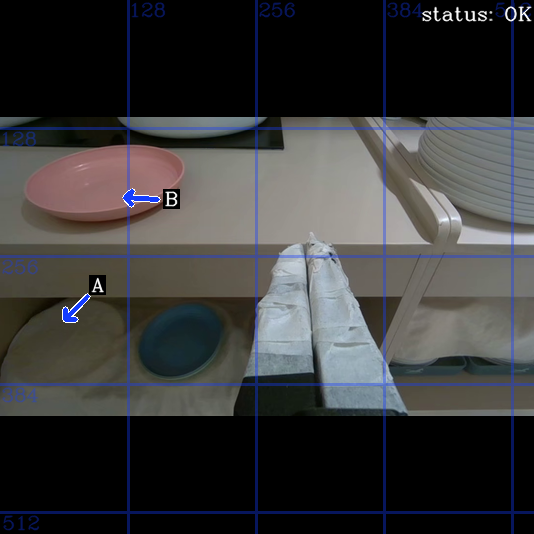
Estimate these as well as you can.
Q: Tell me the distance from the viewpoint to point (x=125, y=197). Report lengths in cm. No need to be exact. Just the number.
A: 42
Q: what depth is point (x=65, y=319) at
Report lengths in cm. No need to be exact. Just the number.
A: 79
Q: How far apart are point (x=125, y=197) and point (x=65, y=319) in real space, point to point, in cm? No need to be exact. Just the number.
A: 53
